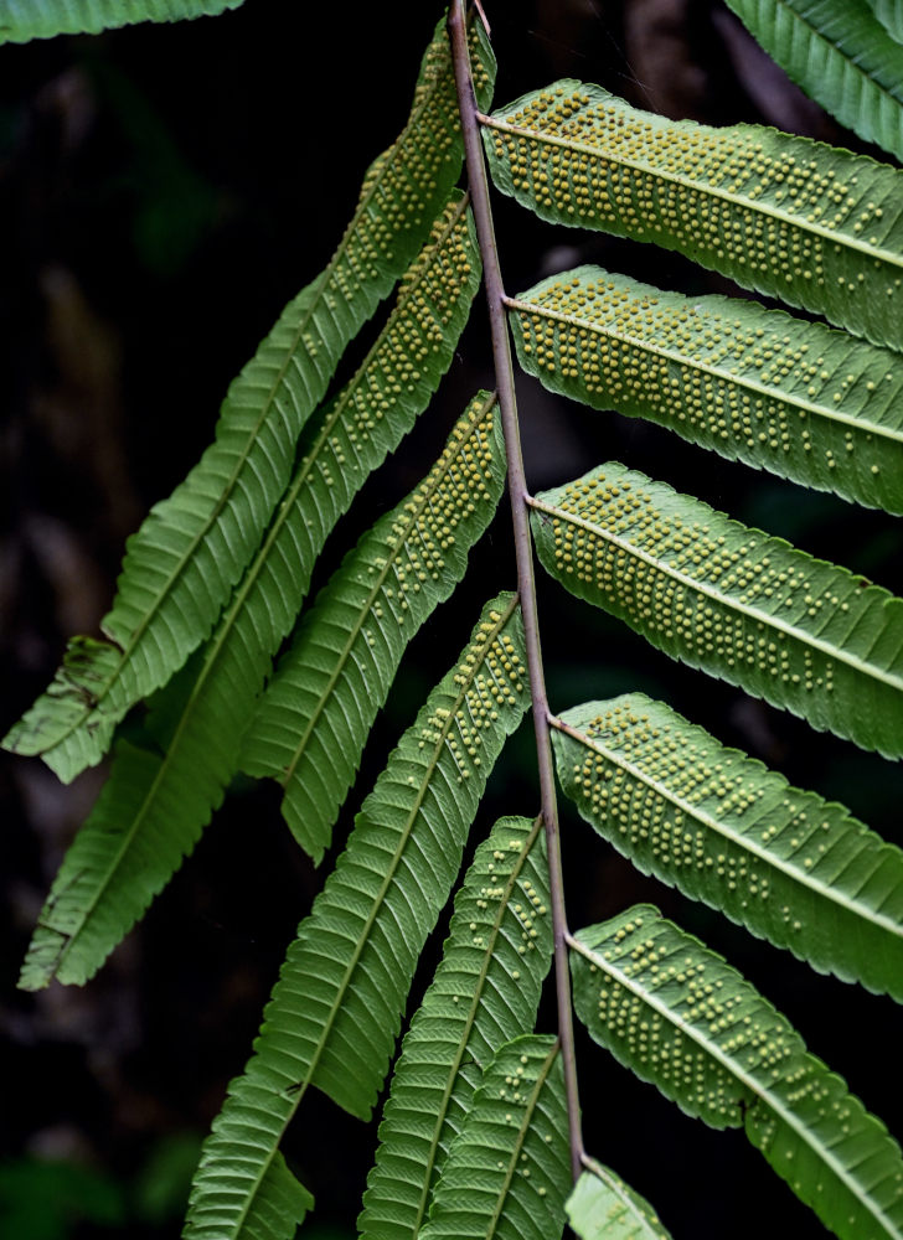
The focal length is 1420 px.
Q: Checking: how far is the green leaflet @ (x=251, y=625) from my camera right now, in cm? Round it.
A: Close to 24 cm.
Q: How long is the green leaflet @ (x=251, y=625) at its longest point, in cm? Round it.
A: Roughly 15 cm at its longest.
